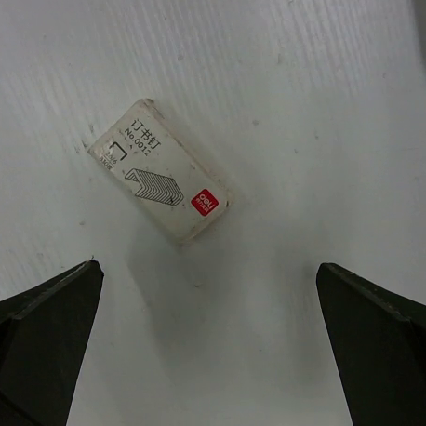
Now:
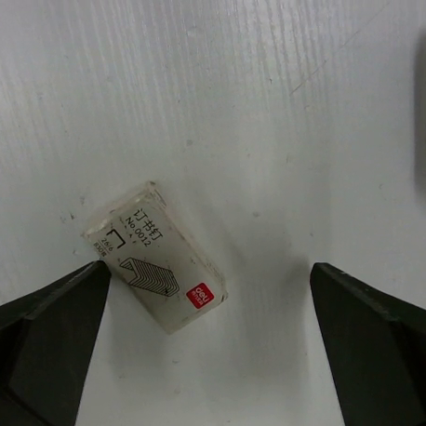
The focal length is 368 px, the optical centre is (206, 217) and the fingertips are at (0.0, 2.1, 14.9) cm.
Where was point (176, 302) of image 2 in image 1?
[182, 211]
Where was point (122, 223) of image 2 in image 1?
[122, 135]
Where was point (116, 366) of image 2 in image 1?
[142, 293]
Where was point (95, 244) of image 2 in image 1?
[100, 158]
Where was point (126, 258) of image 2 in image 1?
[130, 169]
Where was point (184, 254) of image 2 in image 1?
[183, 160]
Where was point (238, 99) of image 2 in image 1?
[222, 5]
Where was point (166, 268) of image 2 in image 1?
[169, 176]
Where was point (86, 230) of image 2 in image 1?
[92, 148]
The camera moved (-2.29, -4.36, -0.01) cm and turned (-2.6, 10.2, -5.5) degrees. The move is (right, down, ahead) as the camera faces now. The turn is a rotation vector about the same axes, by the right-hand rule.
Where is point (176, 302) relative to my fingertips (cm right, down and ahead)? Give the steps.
Same point in image 1: (182, 211)
Lens distortion: small
Without the rotation = (182, 211) rotated by (2.6, -10.2, 5.5) degrees = (116, 188)
Shift in y = 188 - 302 = -114 px
Pixels from centre = 188 - 217 = -29 px
Depth = (focal length * move down - pixels from centre * move ahead) / shift = (368 * (-4.36) - (-29) * (-0.01)) / (-114) = (-1604.48 - 0.29) / (-114) = -1604.77 / (-114) = 14.1 cm
Right of the camera = (x - centre x) * depth / focal length = (176 - 206) * 14.1 / 368 = -1.1 cm
Down from the camera = (y - centre y) * depth / focal length = (302 - 217) * 14.1 / 368 = 3.3 cm
From the fingertips = (right, down, depth) - fingertips = (-1.1, 3.3, 14.1) - (0.0, 2.1, 14.9) = (-1.1, 1.2, -0.8) cm
Between the fingers? yes
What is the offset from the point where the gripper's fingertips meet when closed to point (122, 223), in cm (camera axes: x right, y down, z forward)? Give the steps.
Same point in image 1: (122, 135)
Lens distortion: small
Without the rotation = (122, 135) rotated by (2.6, -10.2, 5.5) degrees = (58, 100)
Shift in y = 100 - 223 = -123 px
Pixels from centre = 100 - 217 = -117 px
Depth = (focal length * move down - pixels from centre * move ahead) / shift = (368 * (-4.36) - (-117) * (-0.01)) / (-123) = (-1604.48 - 1.17) / (-123) = -1605.65 / (-123) = 13.1 cm
Right of the camera = (x - centre x) * depth / focal length = (122 - 206) * 13.1 / 368 = -3.0 cm
Down from the camera = (y - centre y) * depth / focal length = (223 - 217) * 13.1 / 368 = 0.2 cm
From the fingertips = (right, down, depth) - fingertips = (-3.0, 0.2, 13.1) - (0.0, 2.1, 14.9) = (-3.0, -1.9, -1.8) cm
Between the fingers? no
